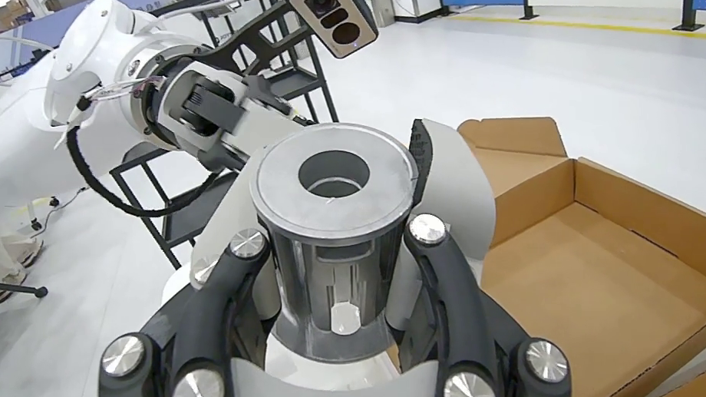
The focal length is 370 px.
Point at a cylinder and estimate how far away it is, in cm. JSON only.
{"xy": [337, 256], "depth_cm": 9.2}
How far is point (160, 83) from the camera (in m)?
0.23
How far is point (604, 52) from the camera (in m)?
2.24
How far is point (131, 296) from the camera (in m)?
1.71
